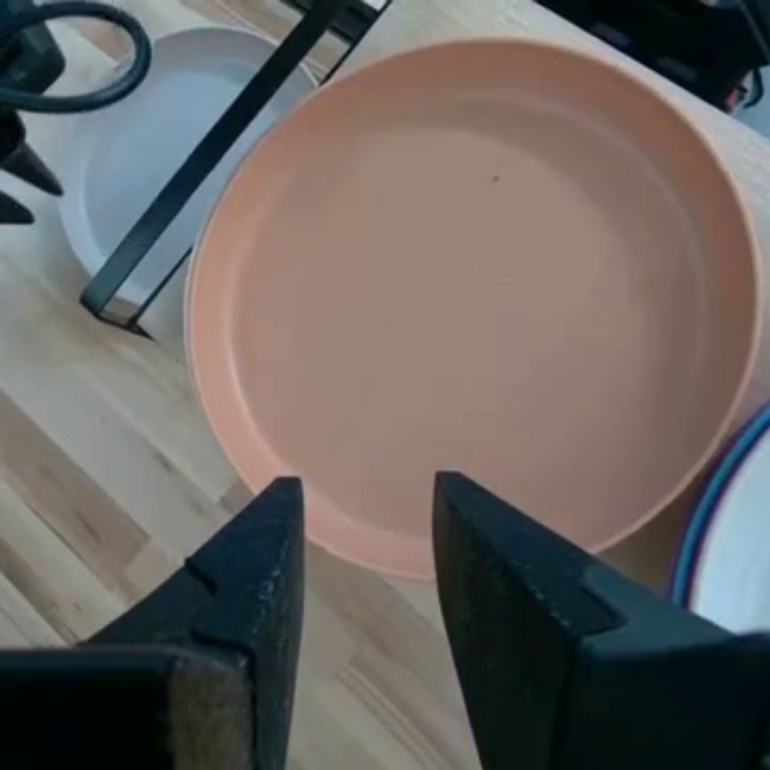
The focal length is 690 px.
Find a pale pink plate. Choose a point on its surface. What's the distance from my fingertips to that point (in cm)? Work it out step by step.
Where the fingertips would meet: at (370, 504), depth ~ 10.9 cm
Pale pink plate: at (473, 281), depth ~ 25.8 cm
Ahead = object depth - fingertip depth = 25.8 - 10.9 = 14.9 cm
Right of the fingertips ~ 5.3 cm
Down from the fingertips ~ -5.8 cm
Straight-line distance = sqrt(ahead**2 + right**2 + down**2) = sqrt(14.9**2 + 5.3**2 + (-5.8)**2) = 16.8 cm
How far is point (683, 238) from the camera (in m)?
0.221
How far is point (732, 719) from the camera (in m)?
0.043
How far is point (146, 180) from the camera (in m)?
0.461
